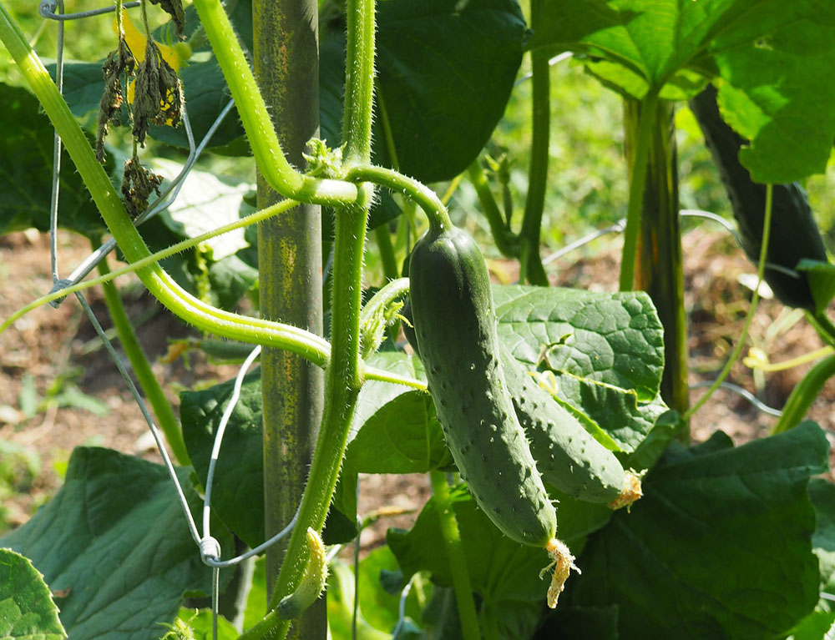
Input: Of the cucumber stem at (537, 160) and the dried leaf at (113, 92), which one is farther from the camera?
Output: cucumber stem
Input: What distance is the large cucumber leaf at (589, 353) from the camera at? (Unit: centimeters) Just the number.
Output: 63.2
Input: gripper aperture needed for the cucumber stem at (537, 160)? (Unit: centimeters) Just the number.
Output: 0.8
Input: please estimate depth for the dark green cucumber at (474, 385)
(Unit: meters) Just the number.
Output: 0.488
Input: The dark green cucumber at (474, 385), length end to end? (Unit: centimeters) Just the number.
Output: 11.5
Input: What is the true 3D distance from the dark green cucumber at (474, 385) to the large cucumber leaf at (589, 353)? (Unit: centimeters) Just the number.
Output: 15.6
